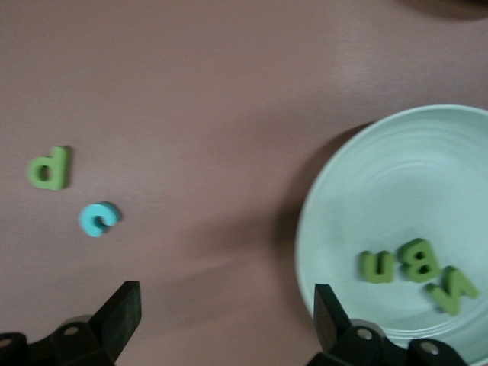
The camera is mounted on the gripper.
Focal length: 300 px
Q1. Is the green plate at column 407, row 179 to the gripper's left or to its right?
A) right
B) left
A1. A) right

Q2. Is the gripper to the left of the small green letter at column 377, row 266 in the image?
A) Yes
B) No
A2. A) Yes

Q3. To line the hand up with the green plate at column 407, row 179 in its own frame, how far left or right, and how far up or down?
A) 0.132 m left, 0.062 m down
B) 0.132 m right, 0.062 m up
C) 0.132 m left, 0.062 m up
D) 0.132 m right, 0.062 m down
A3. B) 0.132 m right, 0.062 m up

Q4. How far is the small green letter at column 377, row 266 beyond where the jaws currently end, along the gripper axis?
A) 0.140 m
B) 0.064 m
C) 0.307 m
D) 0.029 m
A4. B) 0.064 m

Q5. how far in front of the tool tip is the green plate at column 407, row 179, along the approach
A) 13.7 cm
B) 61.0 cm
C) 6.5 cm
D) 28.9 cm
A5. C) 6.5 cm

